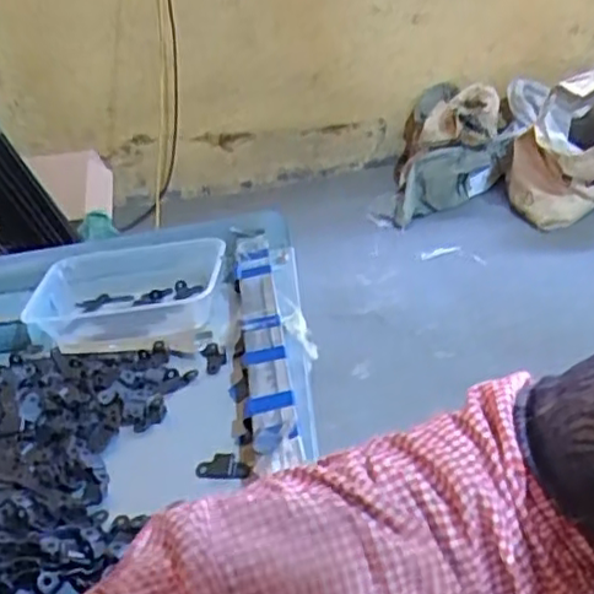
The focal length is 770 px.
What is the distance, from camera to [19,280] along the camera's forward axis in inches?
29.38

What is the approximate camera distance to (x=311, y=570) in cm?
30.6

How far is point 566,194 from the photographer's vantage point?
2.407 m

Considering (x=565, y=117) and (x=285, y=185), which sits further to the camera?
(x=285, y=185)

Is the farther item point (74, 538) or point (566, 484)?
point (74, 538)

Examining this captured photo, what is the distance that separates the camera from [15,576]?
40.6 cm

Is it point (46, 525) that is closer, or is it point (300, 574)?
point (300, 574)

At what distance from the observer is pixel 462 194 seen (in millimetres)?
2660

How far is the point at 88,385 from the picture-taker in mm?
576

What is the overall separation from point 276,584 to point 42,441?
0.277 meters

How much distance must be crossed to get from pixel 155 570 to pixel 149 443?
22.9 centimetres

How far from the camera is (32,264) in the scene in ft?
2.429

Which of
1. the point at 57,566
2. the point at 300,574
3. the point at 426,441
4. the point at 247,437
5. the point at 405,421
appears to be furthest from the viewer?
the point at 405,421

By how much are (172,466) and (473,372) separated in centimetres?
168.9

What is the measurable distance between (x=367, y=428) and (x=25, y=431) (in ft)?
4.784

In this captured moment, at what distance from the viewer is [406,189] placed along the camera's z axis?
255.0 cm

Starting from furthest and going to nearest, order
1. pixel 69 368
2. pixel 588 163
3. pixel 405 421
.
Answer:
pixel 588 163, pixel 405 421, pixel 69 368

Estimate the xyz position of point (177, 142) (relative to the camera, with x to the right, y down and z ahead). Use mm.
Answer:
(-430, -553, 2794)

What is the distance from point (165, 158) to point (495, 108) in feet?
3.939

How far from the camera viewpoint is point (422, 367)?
201.7 cm

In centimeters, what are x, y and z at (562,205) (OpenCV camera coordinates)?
(83.6, -28.7, 243.4)

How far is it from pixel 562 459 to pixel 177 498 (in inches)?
9.46

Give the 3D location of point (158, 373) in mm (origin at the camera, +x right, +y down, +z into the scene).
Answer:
(-105, 58, 585)
